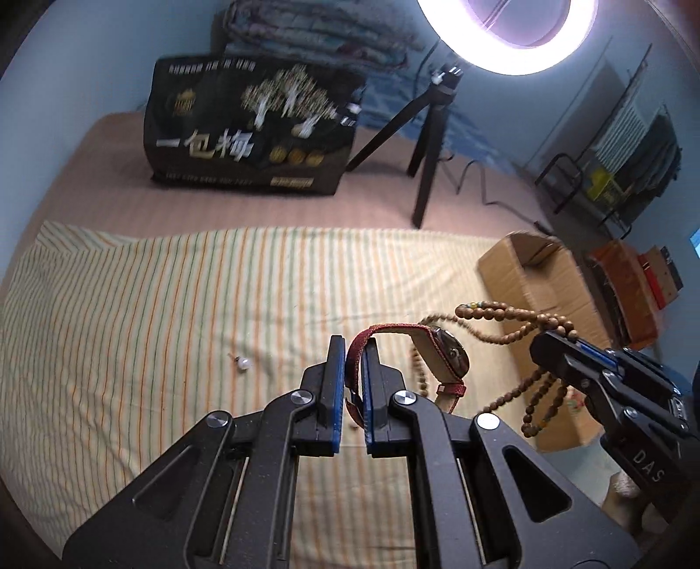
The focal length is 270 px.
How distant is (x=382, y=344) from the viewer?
0.732ft

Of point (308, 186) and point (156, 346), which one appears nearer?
point (156, 346)

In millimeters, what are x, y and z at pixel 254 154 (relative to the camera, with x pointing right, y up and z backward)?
(-99, 125, -246)

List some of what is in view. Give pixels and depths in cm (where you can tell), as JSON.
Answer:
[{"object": "black printed bag", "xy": [248, 131], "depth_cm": 23.0}, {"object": "wristwatch", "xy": [442, 354], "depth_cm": 11.7}, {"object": "tripod", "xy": [428, 143]}, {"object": "beads", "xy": [503, 318]}, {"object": "striped cloth", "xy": [175, 314], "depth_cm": 18.2}, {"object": "small pearl earring", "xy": [242, 363], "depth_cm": 17.9}]

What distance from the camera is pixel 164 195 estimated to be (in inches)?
9.47

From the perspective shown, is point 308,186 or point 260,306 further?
point 308,186

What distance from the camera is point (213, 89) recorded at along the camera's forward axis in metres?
0.194

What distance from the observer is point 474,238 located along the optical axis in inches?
13.67

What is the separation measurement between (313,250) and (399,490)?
227 millimetres

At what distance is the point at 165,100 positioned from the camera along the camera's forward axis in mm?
182

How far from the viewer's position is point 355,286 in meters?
0.249

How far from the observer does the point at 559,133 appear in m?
1.392

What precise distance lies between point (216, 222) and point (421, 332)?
8.74 inches

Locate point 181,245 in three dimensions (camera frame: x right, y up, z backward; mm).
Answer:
(-157, 28, -214)

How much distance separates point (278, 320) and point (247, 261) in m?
0.062

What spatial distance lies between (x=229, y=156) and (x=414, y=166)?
0.880ft

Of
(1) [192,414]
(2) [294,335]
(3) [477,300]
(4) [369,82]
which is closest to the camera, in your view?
(1) [192,414]

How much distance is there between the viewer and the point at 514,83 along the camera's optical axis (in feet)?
3.763
